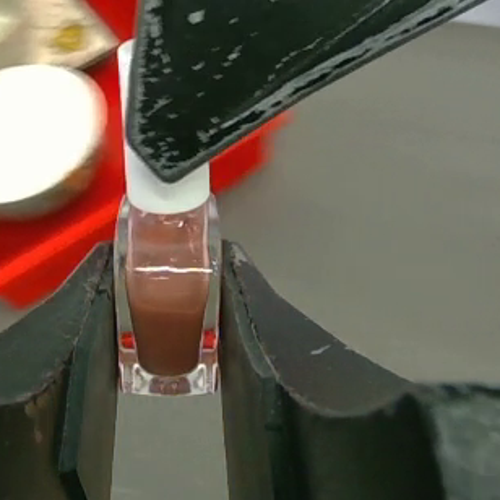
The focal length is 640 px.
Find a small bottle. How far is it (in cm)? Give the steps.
Position in the image: (166, 236)
Edges: (116, 271), (218, 271)
Size in pixels = 218 − 116 = 102 px
Physical size ≈ 1.9 cm
Depth = focal length × physical size / size in pixels = 640 × 1.9 / 102 = 11.9 cm
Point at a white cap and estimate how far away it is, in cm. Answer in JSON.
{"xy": [148, 192], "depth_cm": 12.0}
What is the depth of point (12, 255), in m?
0.550
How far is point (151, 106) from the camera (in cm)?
10.2
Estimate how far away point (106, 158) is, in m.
0.608
